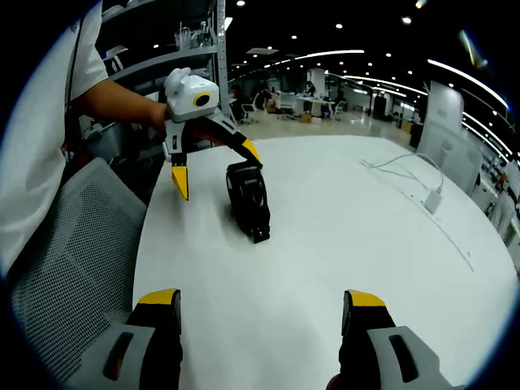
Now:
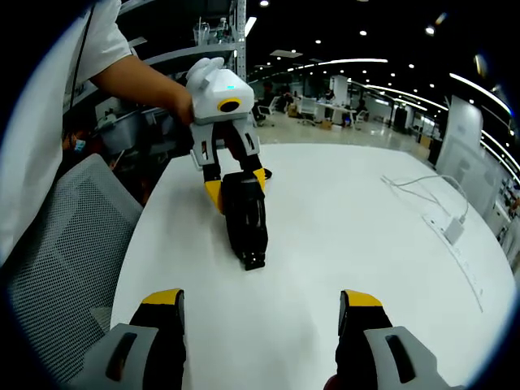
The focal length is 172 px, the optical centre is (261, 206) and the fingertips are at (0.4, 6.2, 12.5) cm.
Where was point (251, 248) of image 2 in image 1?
[258, 223]
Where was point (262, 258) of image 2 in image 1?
[267, 231]
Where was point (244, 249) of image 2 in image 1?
[252, 225]
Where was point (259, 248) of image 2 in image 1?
[264, 223]
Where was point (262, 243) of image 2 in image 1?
[266, 218]
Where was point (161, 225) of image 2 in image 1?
[168, 221]
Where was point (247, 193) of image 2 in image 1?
[251, 178]
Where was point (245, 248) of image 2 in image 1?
[252, 224]
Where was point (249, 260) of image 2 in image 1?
[257, 233]
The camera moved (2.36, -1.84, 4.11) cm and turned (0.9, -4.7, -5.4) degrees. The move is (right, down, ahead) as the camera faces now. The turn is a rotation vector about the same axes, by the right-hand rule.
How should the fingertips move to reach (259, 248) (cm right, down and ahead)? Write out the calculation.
Same point in image 1: (264, 223)
Lens distortion: too large to triangulate
Estimated depth: about 19.9 cm
Right of the camera: about -0.3 cm
Down from the camera: about 5.0 cm
From the fingertips = (right, down, depth) - fingertips = (-0.3, 5.0, 19.9) - (0.4, 6.2, 12.5) = (-0.7, -1.2, 7.4) cm
Between the fingers? no
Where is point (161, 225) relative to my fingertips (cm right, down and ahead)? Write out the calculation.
Same point in image 1: (168, 221)
Lens distortion: too large to triangulate
Estimated depth: about 26.2 cm
Right of the camera: about -17.5 cm
Down from the camera: about 3.4 cm
From the fingertips = (right, down, depth) - fingertips = (-17.5, 3.4, 26.2) - (0.4, 6.2, 12.5) = (-17.9, -2.8, 13.7) cm
Between the fingers? no
